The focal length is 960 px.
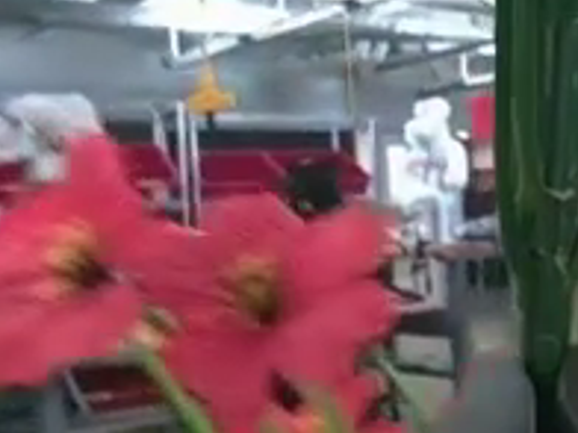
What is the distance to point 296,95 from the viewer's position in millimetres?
4601

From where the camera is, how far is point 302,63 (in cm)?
460.9

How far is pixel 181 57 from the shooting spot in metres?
4.56

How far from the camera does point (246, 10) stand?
458.4 cm

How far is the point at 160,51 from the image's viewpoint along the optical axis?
179.18 inches

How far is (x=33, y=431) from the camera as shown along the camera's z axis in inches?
142.65
